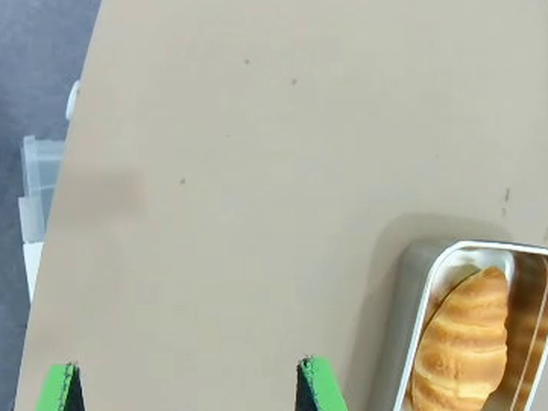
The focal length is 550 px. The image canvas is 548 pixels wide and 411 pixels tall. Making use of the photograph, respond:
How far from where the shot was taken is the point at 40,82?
127.7 centimetres

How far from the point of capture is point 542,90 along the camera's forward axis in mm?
416

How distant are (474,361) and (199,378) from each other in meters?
0.199

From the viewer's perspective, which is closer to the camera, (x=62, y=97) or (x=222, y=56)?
(x=222, y=56)

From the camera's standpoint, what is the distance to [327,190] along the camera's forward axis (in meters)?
0.375

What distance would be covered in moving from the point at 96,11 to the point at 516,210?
3.905ft

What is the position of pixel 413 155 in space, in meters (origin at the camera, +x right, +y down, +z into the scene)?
(0.101, -0.037, 0.389)

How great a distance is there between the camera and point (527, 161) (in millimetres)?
417

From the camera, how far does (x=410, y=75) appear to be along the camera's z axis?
38.2 centimetres

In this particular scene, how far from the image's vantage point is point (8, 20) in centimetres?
124.2

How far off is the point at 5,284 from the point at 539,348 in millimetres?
1280

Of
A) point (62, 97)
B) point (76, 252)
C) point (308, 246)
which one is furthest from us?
point (62, 97)

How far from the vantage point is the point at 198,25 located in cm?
34.1

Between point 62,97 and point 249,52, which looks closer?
point 249,52

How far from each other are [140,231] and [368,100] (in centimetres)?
17.8

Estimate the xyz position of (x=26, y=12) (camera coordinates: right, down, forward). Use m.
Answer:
(-0.617, -0.505, 1.251)

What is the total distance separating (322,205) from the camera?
1.232ft

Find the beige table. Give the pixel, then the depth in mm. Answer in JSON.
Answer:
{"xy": [269, 94], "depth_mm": 358}
